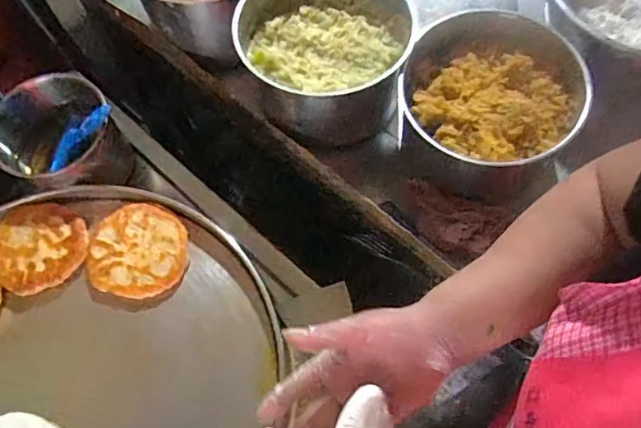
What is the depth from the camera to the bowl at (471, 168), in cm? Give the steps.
Edges: (396, 104), (592, 103)
True size parallel to the image plane ≈ 23.9 cm
Size in pixels = sqrt((592 - 396)^2 + (104 - 103)^2) = 196 px
Focal length ≈ 530 px
Distance = focal length * true size / size in pixels = 530 * 23.9 / 196 = 64.6 cm
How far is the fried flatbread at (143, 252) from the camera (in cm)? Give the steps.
Edges: (87, 256), (189, 255)
True size parallel to the image plane ≈ 13.3 cm
Size in pixels = sqrt((189 - 87)^2 + (256 - 255)^2) = 102 px
Distance = focal length * true size / size in pixels = 530 * 13.3 / 102 = 69.1 cm
